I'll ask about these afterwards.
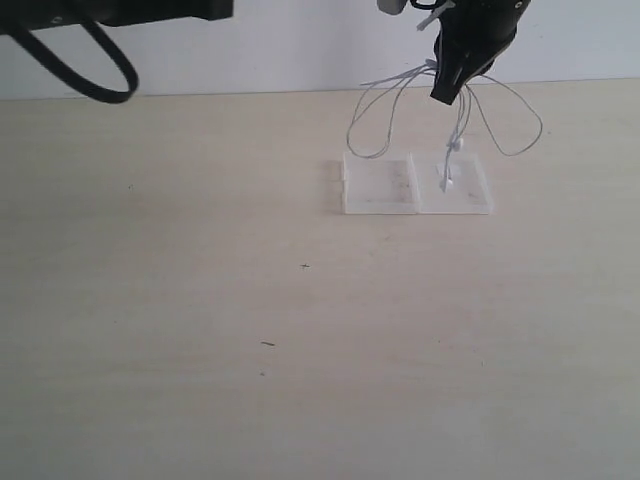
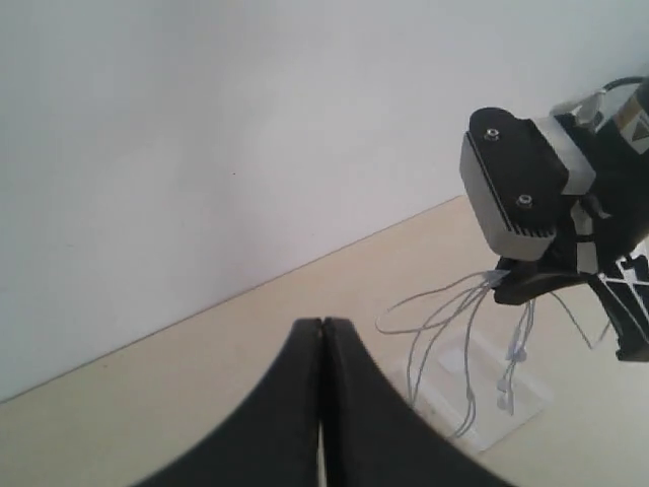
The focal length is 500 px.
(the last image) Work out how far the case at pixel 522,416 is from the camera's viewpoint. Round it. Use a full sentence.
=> Seen from the camera, the case at pixel 522,416 lies at a depth of 47 cm.
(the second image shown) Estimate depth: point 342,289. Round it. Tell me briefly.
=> Along the camera's viewing axis, point 342,289 is 63 cm out.
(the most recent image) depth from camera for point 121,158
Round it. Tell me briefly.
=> By my estimate, point 121,158 is 45 cm from the camera.
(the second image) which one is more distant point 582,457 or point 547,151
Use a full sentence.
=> Given point 582,457 and point 547,151, the farther one from the lens is point 582,457.
